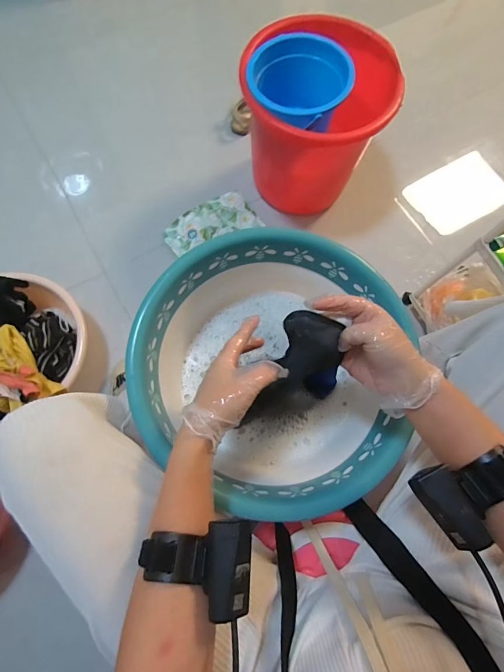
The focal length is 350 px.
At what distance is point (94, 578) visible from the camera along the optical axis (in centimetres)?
30.2

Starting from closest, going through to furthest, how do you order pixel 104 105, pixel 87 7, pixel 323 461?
pixel 323 461, pixel 87 7, pixel 104 105

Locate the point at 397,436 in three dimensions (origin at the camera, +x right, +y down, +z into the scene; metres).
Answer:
(0.180, 0.125, 0.428)

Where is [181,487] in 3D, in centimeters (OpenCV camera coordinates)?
(-6.5, 13.9, 31.6)

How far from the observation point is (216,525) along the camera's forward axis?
0.290 metres

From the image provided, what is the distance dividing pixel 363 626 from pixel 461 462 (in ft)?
0.580

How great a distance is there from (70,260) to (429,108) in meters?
1.198

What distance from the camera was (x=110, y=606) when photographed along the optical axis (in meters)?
0.299

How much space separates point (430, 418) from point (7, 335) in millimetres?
719

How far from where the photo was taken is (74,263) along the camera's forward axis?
0.879m

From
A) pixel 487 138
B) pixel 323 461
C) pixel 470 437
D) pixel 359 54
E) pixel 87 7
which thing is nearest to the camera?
pixel 470 437

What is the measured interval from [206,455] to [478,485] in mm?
246

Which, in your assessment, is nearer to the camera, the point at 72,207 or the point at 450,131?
the point at 72,207

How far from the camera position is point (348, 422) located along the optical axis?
52.7cm

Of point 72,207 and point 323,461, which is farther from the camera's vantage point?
point 72,207

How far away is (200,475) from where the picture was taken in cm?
32.2

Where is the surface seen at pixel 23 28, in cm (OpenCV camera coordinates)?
(-88.1, -118.7, 133.4)

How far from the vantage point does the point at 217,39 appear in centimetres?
159.1

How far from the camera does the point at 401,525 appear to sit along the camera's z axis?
416mm

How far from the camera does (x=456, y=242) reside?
2.969 feet

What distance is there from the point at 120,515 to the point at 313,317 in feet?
0.874

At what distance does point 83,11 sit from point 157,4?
0.303m

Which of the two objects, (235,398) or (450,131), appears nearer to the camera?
(235,398)
